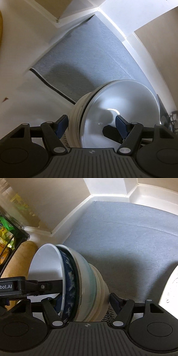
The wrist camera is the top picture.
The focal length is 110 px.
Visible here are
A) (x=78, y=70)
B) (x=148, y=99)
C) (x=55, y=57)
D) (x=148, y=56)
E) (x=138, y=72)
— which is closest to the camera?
(x=148, y=99)

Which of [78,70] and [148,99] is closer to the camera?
[148,99]

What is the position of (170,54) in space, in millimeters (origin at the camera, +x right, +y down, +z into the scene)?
(410, -179, 429)

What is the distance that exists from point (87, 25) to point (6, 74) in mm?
248

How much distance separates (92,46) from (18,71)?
0.655ft

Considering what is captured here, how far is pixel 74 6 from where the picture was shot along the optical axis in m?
0.17

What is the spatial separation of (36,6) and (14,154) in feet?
0.77

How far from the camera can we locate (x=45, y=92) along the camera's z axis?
0.582ft

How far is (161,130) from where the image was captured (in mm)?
75

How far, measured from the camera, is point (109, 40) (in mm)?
335

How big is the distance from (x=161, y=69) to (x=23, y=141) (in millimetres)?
655

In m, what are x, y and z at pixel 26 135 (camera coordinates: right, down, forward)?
(-0.048, 0.036, 0.070)

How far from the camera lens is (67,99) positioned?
0.20 metres

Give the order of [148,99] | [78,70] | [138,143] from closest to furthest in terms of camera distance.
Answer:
[138,143]
[148,99]
[78,70]

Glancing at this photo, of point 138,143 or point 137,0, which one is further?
point 137,0

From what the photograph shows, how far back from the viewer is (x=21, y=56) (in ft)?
0.54

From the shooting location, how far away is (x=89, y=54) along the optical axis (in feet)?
0.88

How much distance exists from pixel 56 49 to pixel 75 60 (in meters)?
0.05

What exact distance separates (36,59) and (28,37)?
0.185ft

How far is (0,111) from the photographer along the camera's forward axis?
122 millimetres

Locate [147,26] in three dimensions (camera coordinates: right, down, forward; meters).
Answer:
(0.263, -0.287, 0.395)

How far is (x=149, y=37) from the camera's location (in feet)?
1.40

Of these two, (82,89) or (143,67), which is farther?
(143,67)
